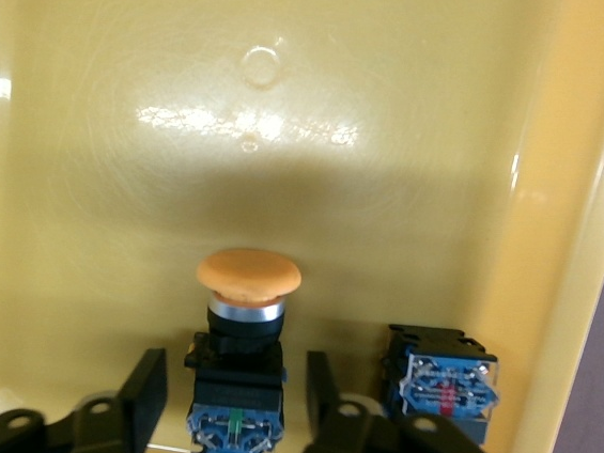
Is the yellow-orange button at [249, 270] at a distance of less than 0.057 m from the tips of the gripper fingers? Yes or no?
Yes
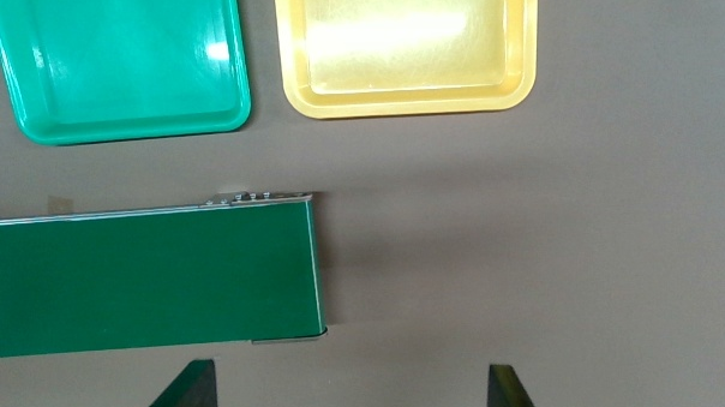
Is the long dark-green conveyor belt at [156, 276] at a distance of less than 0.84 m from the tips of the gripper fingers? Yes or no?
Yes
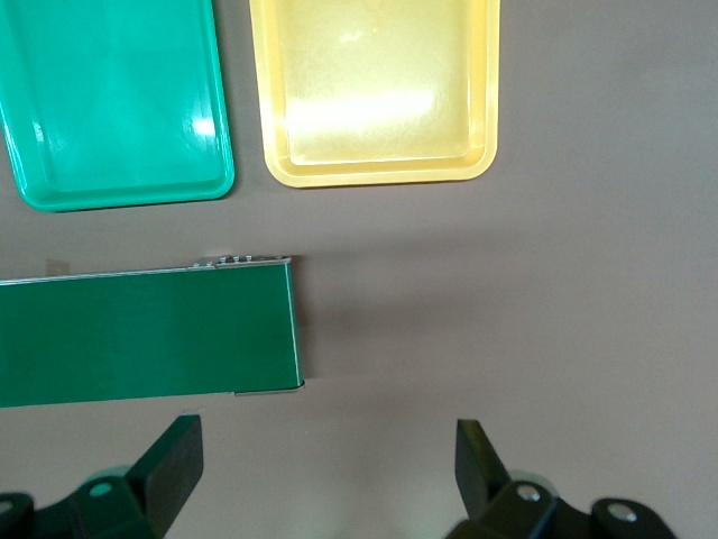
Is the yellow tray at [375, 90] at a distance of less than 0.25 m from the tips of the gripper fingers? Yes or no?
No
